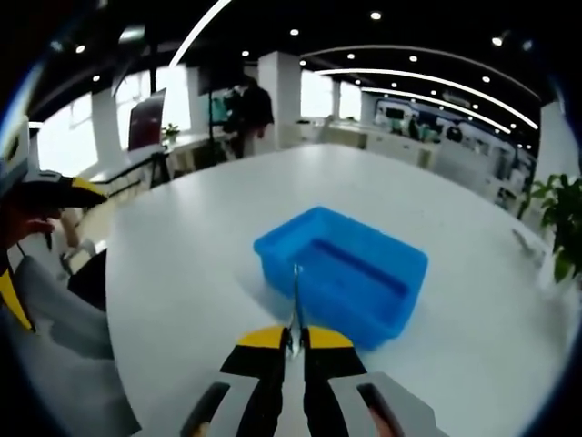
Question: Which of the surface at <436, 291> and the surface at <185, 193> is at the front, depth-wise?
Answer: surface at <436, 291>

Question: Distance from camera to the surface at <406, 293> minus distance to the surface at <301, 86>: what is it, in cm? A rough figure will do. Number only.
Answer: -283

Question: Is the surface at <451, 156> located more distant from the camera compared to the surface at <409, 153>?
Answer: No

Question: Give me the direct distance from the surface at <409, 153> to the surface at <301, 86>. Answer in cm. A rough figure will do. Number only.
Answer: 258

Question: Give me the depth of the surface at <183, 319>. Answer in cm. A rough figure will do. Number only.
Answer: 18

